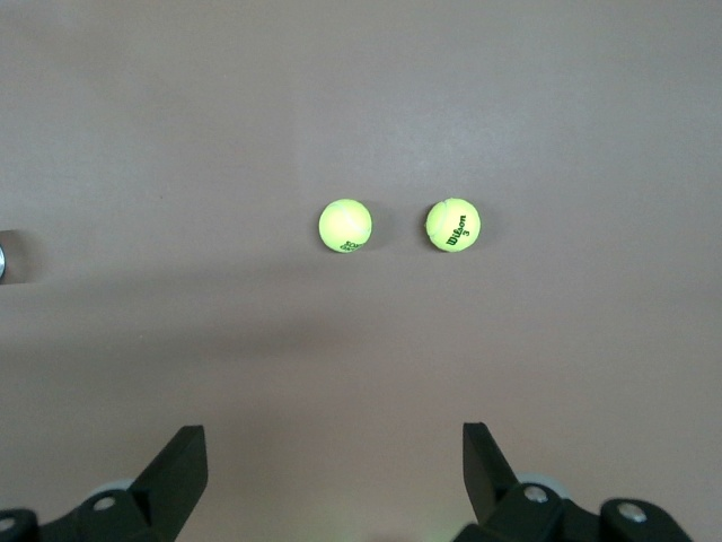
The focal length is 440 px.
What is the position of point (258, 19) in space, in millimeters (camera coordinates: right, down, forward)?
(-134, -322, 551)

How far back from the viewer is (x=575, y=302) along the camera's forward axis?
0.61 metres

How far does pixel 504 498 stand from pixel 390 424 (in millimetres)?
560

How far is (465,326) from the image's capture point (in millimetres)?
617

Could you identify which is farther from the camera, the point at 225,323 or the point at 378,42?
the point at 225,323

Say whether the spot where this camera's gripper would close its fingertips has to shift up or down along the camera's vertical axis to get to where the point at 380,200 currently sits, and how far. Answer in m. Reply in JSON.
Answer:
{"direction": "up", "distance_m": 0.157}

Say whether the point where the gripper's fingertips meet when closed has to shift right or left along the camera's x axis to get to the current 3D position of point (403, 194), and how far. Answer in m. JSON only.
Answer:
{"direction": "right", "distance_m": 0.064}

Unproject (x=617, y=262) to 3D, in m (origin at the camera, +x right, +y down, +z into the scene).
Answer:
(0.351, -0.014, 0.599)

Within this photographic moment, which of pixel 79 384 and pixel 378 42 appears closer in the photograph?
pixel 378 42

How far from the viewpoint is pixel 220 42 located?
556 millimetres

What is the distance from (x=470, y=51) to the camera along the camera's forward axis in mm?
555

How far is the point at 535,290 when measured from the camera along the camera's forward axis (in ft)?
1.99

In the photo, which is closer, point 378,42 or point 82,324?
point 378,42

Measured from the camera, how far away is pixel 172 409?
0.64 meters

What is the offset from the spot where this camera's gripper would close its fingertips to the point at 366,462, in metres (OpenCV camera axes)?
(0.014, 0.225, 0.491)

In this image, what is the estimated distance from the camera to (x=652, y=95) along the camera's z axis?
56.2 cm

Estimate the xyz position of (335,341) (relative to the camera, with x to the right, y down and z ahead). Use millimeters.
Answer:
(-40, 98, 622)

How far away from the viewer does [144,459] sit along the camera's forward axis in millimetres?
656

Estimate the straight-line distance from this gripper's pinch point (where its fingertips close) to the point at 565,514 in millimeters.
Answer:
86

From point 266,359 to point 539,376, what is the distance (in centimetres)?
39.5

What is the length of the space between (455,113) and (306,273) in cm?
29.1

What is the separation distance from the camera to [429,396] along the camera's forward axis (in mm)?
635

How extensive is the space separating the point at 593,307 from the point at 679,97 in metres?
0.29

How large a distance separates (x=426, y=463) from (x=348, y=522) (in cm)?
15.7

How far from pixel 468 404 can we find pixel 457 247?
0.24 m
